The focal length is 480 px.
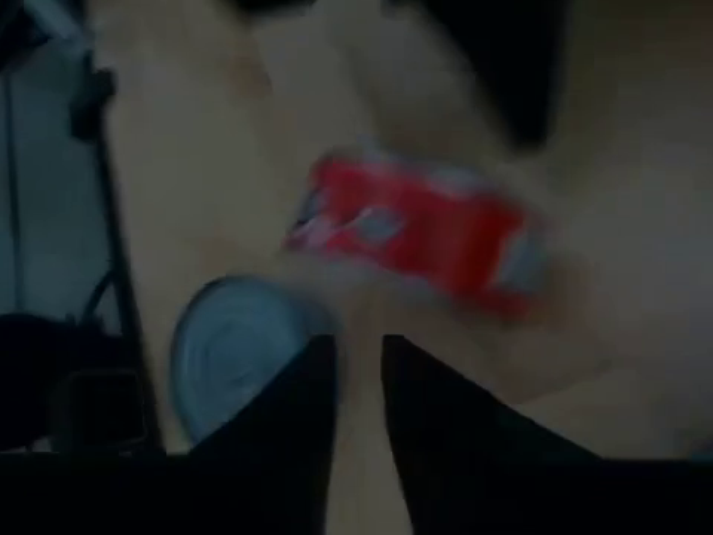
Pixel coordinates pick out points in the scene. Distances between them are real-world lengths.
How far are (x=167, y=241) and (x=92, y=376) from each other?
95 mm

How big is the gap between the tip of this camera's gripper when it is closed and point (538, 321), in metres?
0.10

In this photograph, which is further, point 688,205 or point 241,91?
point 241,91

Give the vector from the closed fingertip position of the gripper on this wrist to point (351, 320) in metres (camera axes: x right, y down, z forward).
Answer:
(-0.003, 0.006, 0.118)

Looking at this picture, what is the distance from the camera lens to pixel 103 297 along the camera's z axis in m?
0.32

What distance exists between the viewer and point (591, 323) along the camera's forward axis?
0.586 ft

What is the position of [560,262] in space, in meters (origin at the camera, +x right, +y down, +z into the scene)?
(0.076, -0.002, 0.187)

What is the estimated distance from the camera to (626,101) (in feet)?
0.61

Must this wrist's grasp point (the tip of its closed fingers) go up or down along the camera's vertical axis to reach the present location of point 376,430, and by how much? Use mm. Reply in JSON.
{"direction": "down", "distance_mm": 52}

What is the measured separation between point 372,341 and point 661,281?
111 mm

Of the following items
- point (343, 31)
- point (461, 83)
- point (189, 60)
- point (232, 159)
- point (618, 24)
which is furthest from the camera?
point (189, 60)

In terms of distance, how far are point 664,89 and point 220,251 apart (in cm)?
22.0

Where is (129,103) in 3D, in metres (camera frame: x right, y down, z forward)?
(-0.175, -0.127, 0.356)

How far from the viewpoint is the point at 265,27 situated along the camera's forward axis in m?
0.29

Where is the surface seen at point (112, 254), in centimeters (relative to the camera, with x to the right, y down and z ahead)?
(-17.8, -0.9, 33.4)

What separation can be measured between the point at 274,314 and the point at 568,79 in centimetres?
15.3

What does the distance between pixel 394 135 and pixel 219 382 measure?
0.473ft

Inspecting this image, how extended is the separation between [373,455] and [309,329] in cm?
6.2

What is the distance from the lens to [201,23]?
32.5cm

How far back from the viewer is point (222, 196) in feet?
0.94

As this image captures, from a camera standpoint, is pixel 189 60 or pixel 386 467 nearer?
pixel 386 467

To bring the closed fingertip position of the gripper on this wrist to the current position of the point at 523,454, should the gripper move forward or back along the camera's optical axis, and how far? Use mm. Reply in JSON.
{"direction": "back", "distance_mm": 51}

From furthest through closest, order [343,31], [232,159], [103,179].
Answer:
[103,179], [232,159], [343,31]

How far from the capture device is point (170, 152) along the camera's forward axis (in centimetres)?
31.9

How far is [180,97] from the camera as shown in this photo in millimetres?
323

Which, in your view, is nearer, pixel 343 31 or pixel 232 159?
pixel 343 31

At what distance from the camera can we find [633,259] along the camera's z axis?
6.94 inches
